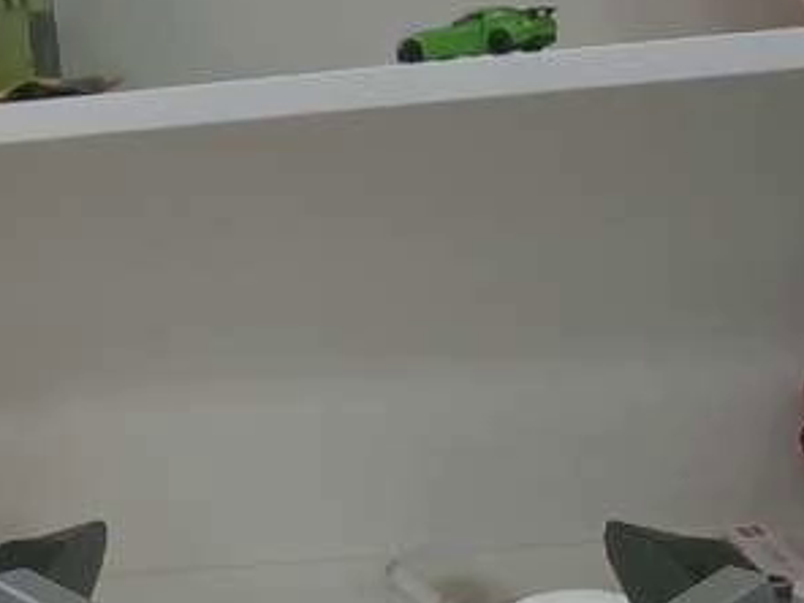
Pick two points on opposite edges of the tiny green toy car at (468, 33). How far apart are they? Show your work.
Physical size ≈ 7.4 cm
Edge pixels: (407, 39), (555, 25)
Size in pixels = √((555 − 407)² + (39 − 25)²) = 149 px
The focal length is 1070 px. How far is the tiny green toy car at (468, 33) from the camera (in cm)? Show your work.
Distance from the camera = focal length × physical size / size in pixels = 1070 × 7.4 / 149 = 53.1 cm
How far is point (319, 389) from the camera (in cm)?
76.4
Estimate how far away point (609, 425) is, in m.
0.758
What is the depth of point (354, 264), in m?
0.745
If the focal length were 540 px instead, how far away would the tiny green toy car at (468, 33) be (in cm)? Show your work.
Distance from the camera = focal length × physical size / size in pixels = 540 × 7.4 / 149 = 26.8 cm
